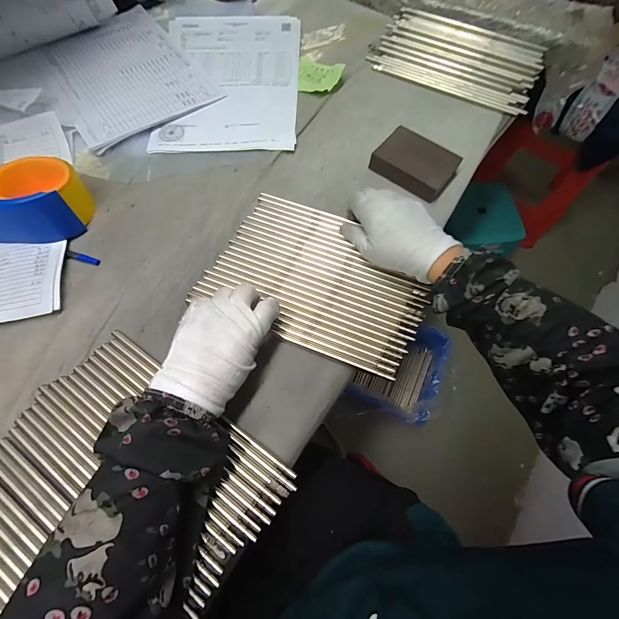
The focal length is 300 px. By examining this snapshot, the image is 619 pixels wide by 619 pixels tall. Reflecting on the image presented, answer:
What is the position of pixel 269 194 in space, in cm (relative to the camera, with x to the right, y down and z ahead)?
(-5.3, -14.9, 38.6)

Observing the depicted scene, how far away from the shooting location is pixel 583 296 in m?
1.240

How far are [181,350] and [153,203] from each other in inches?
9.40

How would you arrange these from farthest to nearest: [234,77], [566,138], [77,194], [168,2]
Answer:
1. [566,138]
2. [168,2]
3. [234,77]
4. [77,194]

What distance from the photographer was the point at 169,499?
0.202 metres

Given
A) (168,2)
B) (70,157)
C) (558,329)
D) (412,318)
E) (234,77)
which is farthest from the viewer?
(168,2)

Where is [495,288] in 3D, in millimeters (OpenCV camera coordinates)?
(162, -19, 257)

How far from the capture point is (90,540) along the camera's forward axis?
0.564 feet

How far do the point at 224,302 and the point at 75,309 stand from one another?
193mm

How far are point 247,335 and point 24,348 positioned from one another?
0.252 meters

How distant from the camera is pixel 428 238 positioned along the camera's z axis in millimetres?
294

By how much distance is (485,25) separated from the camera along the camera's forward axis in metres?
0.498

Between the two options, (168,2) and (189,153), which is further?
(168,2)

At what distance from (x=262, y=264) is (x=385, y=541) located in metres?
0.333

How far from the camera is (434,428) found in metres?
0.914

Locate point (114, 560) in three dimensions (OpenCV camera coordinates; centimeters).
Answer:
(-11.3, 14.5, 17.1)

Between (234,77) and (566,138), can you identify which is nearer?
(234,77)

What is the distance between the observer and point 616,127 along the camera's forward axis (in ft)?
2.957

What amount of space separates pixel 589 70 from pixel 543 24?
0.349 ft

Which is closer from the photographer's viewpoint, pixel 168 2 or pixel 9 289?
pixel 9 289

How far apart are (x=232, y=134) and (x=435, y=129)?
0.291 meters

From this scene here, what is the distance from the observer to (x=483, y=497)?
2.852 feet

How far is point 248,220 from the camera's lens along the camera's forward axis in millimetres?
371
